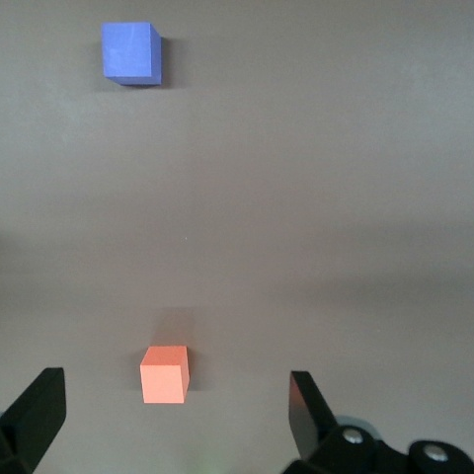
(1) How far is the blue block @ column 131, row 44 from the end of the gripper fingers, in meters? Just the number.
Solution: 0.416
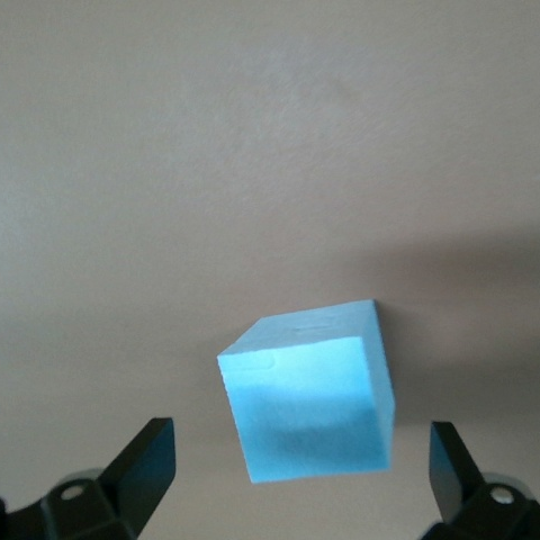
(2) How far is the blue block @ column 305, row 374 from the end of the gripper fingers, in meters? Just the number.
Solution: 0.021
